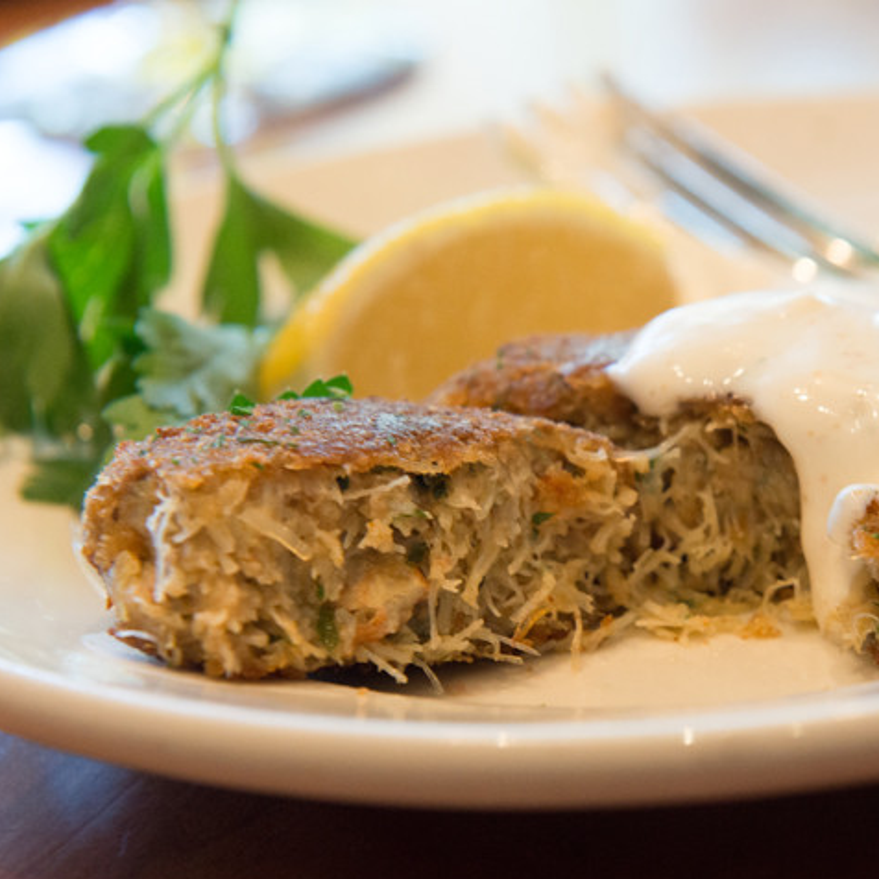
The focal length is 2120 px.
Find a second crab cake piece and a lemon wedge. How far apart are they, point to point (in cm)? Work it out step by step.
Second crab cake piece: at (357, 536), depth: about 21.4 cm
Lemon wedge: at (469, 292), depth: about 29.4 cm
Gap in the image plane: about 3.1 cm
Depth gap = 29.4 - 21.4 = 8.0 cm
Straight-line distance = sqrt(gap in the image plane^2 + depth gap^2) = sqrt(3.1^2 + 8.0^2) = 8.6 cm
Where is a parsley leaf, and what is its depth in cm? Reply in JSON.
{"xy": [185, 372], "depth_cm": 26.3}
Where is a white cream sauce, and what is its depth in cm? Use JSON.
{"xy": [818, 410], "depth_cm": 22.6}
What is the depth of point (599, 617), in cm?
22.9
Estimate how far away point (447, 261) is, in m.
0.293
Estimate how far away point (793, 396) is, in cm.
22.8
